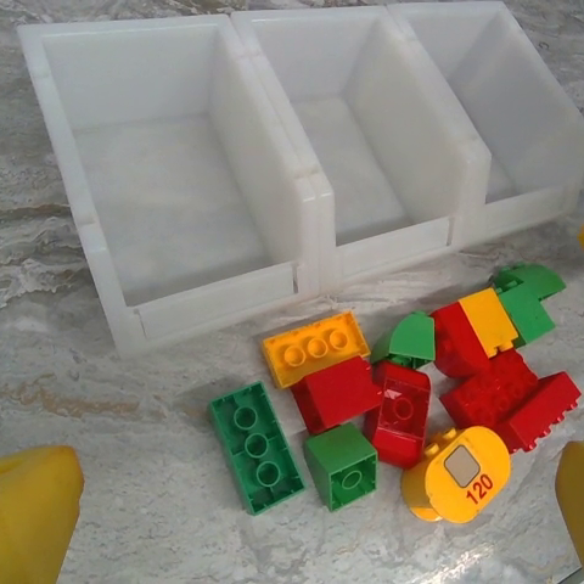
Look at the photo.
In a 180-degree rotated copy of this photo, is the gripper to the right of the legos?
Yes
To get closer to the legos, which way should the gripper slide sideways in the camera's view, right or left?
Right
